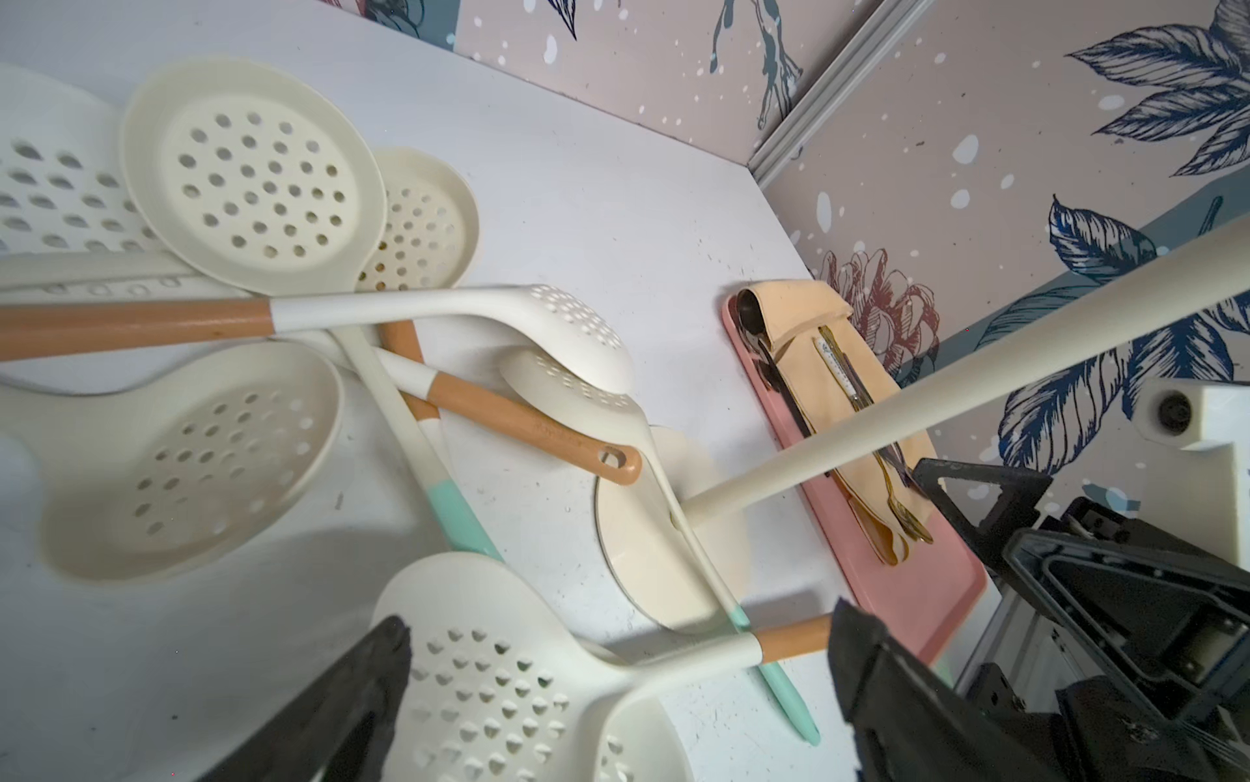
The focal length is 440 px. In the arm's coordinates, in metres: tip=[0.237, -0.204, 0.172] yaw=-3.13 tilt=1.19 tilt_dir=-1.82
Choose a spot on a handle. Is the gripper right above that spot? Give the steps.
Handle: pixel (180, 324)
Where the gripper would land: (461, 680)
Offset right in the picture ≈ -0.141 m
Offset up in the picture ≈ 0.110 m
Picture right, in the arm's axes = (cos(yaw), sin(yaw)) = (cos(-3.13), sin(-3.13)) = (-1.000, -0.012)
Picture up, in the arm's axes = (-sin(yaw), cos(yaw)) = (0.012, -1.000)
Move = offset right * picture right + offset up * picture up = -0.141 * (-1.000, -0.012) + 0.110 * (0.012, -1.000) = (0.142, -0.108) m
New position = tip + move = (0.237, -0.204) + (0.142, -0.108) = (0.379, -0.312) m
Distance to move = sqrt(0.142^2 + (-0.108)^2) = 0.178 m
Lined up (within 0.02 m)? 0.178 >= 0.02, so no
